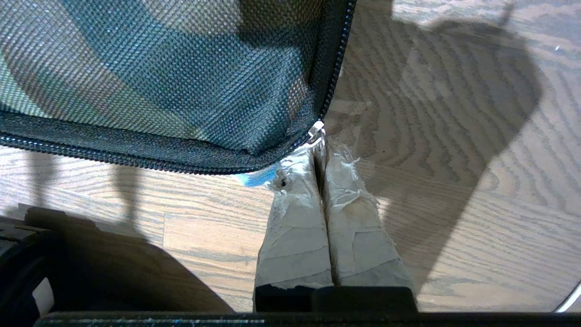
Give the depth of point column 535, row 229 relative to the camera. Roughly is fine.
~14 inches
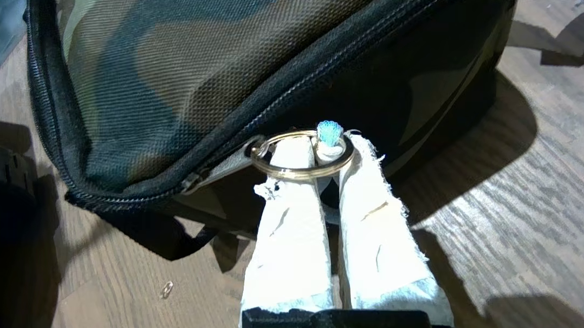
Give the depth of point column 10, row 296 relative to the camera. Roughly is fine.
~16 inches
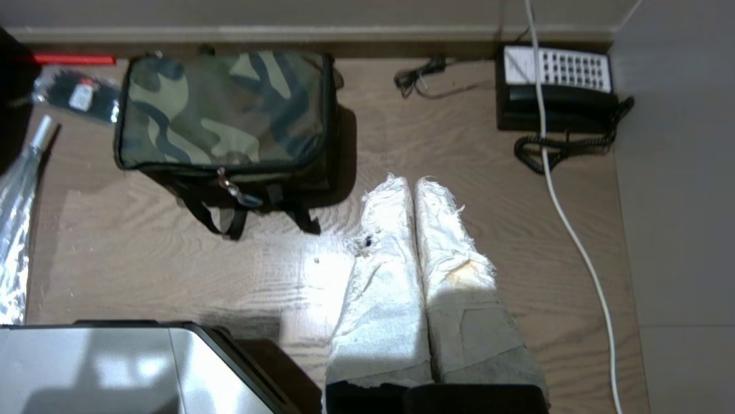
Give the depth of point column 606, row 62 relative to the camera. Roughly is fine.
~31 inches
